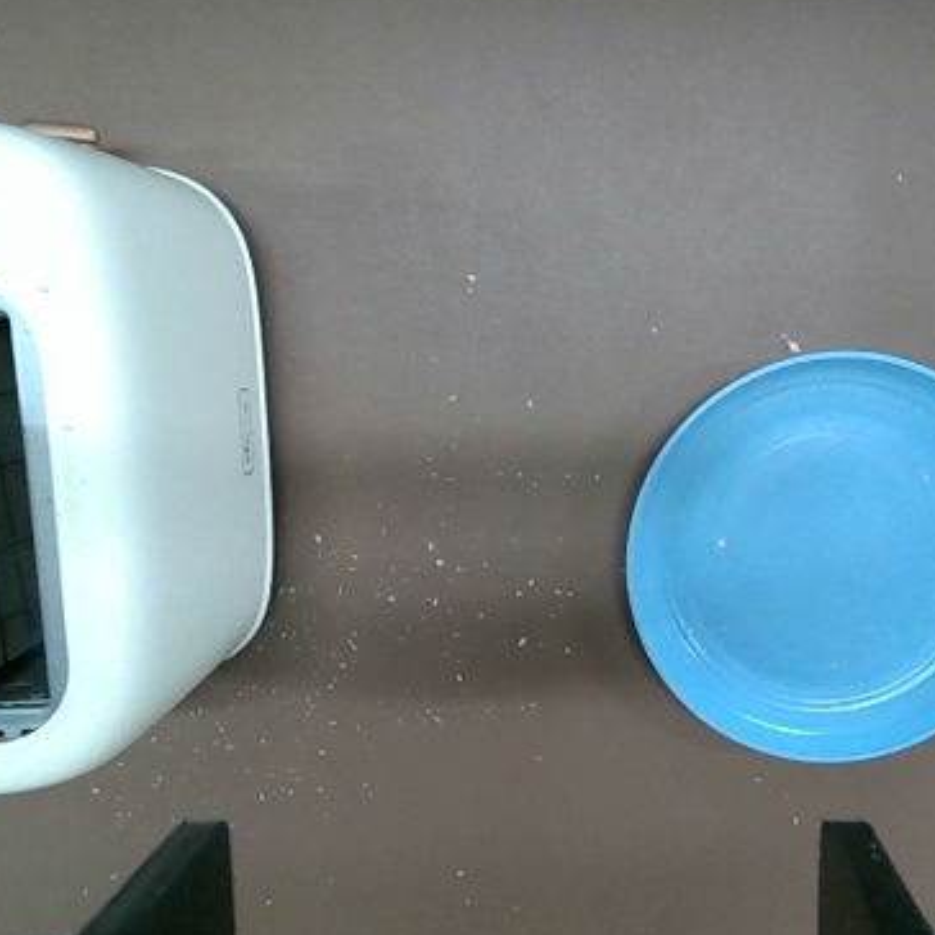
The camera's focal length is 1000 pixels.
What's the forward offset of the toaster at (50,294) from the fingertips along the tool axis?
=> Roughly 14.8 centimetres
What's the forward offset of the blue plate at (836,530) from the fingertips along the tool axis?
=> Roughly 32.0 centimetres
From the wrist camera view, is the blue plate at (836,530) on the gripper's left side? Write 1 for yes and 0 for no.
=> 0
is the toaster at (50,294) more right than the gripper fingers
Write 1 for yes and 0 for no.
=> 0
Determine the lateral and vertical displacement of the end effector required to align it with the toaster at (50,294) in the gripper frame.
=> 15.6 centimetres to the left / 10.2 centimetres up
